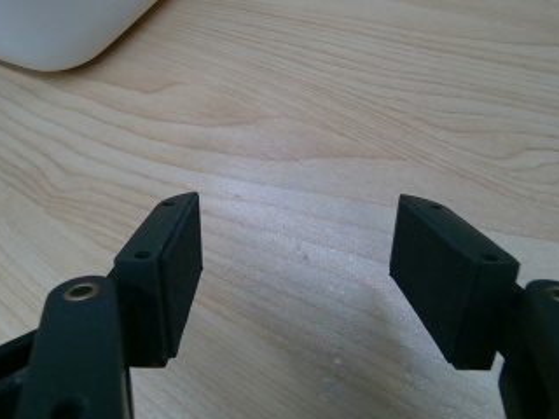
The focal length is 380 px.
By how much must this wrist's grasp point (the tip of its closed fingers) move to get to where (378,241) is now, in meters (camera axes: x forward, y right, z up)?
(0.019, 0.029, -0.005)

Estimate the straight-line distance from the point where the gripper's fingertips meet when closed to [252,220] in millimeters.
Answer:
32

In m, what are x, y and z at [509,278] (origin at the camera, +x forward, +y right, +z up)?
(0.071, 0.043, -0.013)

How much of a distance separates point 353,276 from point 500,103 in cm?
9.8

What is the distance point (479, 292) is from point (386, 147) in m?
0.089

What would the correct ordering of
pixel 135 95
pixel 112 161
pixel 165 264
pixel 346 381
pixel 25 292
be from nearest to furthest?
pixel 165 264 → pixel 346 381 → pixel 25 292 → pixel 112 161 → pixel 135 95

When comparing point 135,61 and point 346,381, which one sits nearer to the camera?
point 346,381

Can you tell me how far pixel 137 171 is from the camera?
0.516 ft

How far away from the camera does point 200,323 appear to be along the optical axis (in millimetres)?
123

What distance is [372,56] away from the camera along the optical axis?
0.180 meters

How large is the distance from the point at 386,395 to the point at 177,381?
62 millimetres

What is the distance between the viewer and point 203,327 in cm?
12.2

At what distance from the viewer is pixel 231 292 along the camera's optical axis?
12.7 centimetres

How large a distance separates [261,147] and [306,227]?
4.2 centimetres

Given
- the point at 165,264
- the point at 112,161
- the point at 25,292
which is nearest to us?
the point at 165,264

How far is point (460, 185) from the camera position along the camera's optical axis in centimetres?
13.9

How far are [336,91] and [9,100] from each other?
6.48 inches

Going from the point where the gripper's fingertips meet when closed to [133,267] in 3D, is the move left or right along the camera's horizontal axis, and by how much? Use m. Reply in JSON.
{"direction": "left", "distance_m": 0.032}

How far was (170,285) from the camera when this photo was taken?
0.074m

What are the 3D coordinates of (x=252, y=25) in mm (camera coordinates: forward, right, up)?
(200, -14, 98)

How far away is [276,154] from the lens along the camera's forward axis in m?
0.155

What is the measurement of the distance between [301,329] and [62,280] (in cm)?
8.8

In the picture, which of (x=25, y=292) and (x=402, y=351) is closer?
(x=402, y=351)

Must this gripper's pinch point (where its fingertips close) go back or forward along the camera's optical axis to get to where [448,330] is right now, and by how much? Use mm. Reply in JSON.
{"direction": "back", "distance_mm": 33}

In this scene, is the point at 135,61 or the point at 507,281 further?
the point at 135,61

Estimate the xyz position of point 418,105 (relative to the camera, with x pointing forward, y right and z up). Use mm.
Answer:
(161, 58, 44)

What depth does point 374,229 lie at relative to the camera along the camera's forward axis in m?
0.134
